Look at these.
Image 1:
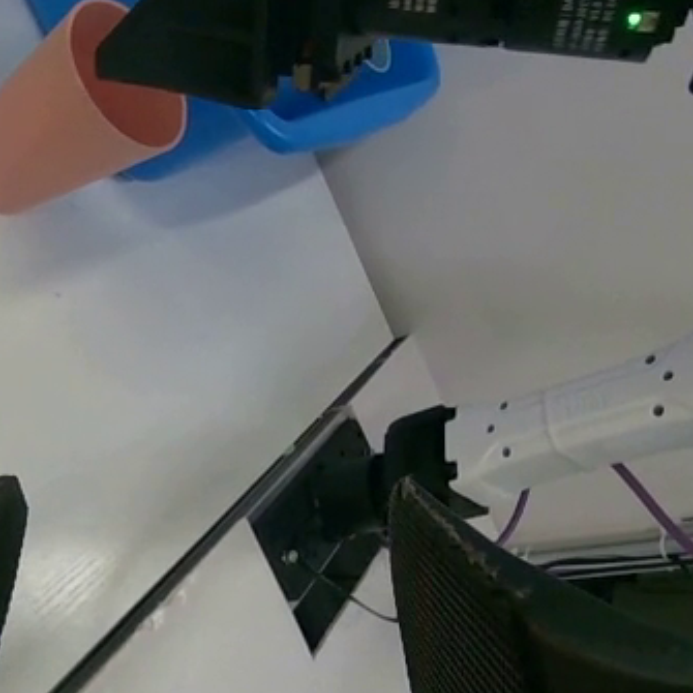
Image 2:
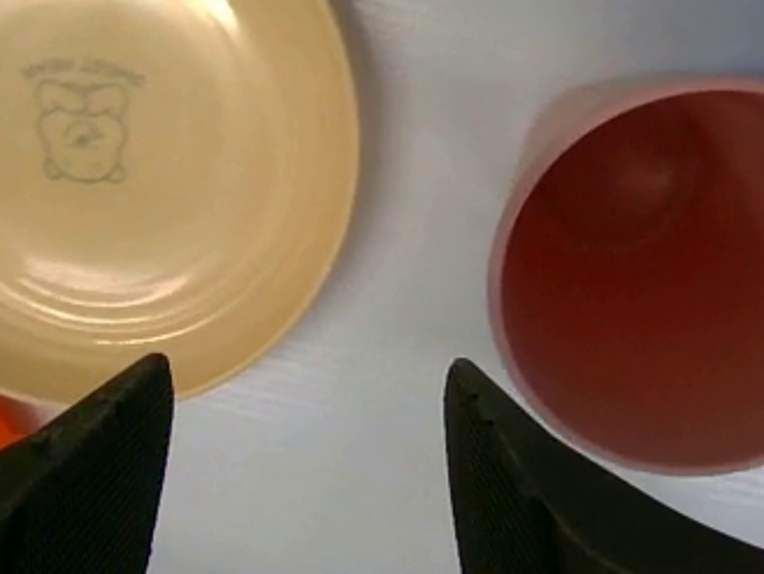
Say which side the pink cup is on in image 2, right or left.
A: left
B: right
B
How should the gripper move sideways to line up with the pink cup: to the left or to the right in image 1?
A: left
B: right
A
